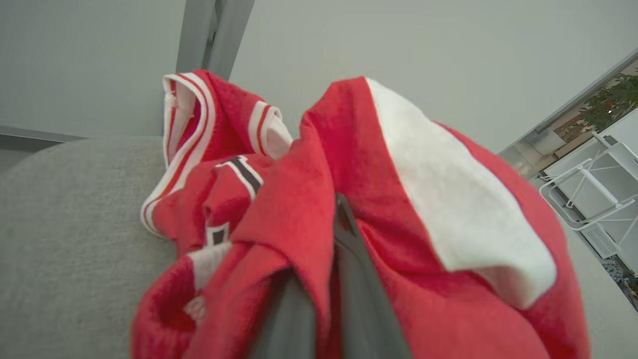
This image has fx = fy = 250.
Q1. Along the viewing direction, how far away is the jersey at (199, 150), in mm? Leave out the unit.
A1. 129

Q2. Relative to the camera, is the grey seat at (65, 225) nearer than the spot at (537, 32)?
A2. Yes.

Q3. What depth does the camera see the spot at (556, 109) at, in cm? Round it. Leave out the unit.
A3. 70

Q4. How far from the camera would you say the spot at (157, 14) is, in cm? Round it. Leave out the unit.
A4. 30

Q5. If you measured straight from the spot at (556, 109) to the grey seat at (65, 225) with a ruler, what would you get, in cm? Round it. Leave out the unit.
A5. 104

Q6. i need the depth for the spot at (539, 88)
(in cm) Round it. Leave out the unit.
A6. 60

